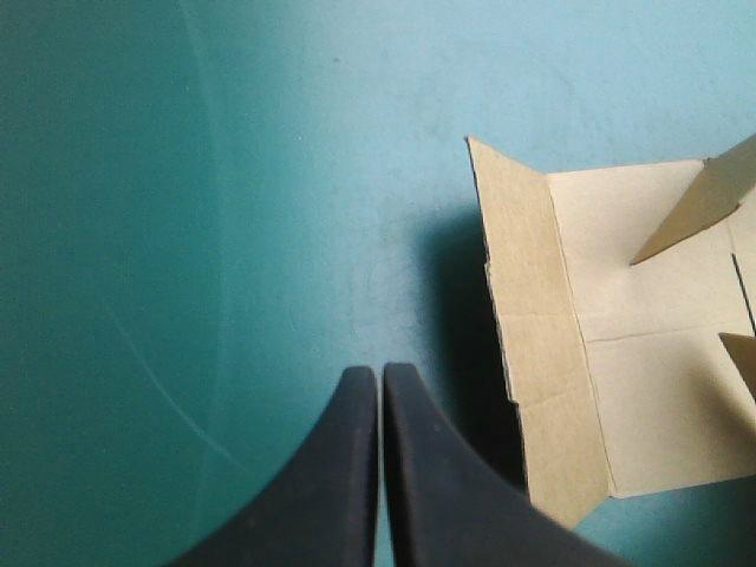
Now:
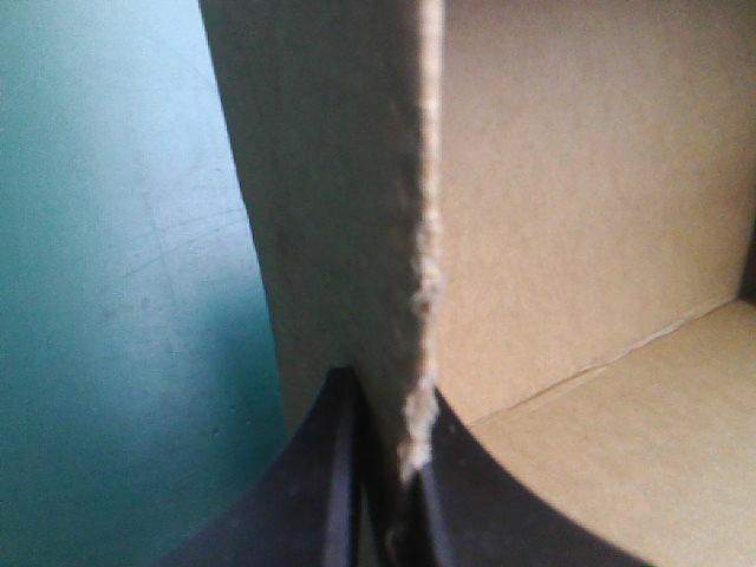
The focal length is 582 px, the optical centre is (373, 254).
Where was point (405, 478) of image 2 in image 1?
on the gripper
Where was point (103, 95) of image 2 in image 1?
[480, 85]
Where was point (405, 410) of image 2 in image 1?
moved
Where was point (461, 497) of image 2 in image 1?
on the gripper
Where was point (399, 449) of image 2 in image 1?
on the gripper
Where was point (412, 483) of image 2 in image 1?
on the gripper
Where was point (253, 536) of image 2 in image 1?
on the gripper
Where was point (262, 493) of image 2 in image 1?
on the gripper
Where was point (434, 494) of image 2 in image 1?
on the gripper
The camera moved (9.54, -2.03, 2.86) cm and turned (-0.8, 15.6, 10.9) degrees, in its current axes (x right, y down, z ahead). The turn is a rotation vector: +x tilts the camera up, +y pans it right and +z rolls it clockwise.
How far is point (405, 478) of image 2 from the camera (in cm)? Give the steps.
Same point in image 1: it moves with the camera, so can't triangulate
Depth by eye: about 9.2 cm
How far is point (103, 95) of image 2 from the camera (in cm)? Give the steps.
Same point in image 1: (480, 85)
Lens distortion: small
Without the rotation = (480, 85) rotated by (0.8, -15.6, -10.9) degrees = (287, 75)
Shift in x = 287 - 103 = 184 px
Pixels from centre = 287 - 373 = -86 px
Depth = (focal length * move right - pixels from centre * move ahead) / shift = (582 * 9.54 - (-86) * 2.86) / 184 = (5552.28 - (-245.96)) / 184 = 5798.24 / 184 = 31.5 cm
